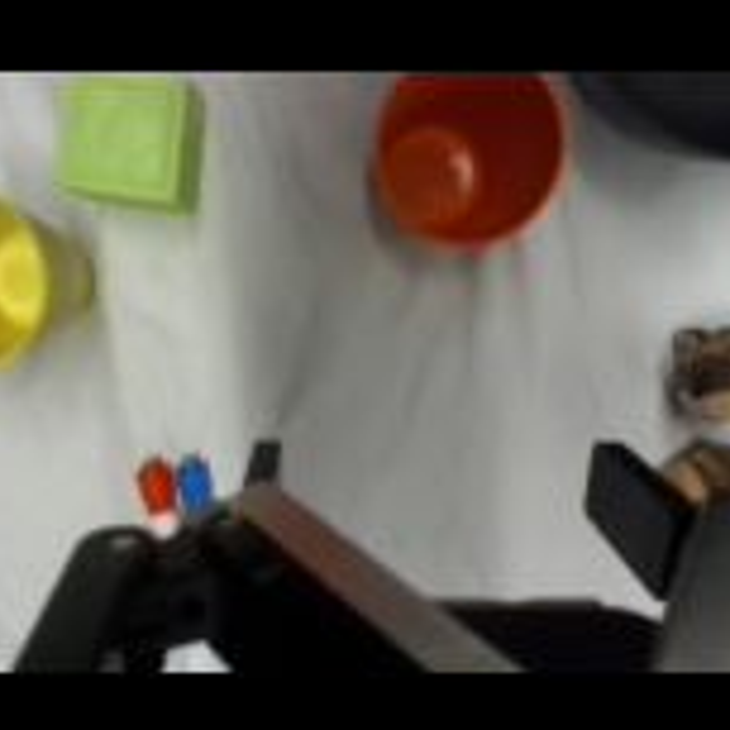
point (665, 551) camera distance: 11.9 centimetres.
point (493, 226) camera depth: 27.7 centimetres.
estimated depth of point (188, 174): 27.8 centimetres.
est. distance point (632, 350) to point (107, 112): 30.0 centimetres.
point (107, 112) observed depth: 24.7 centimetres.
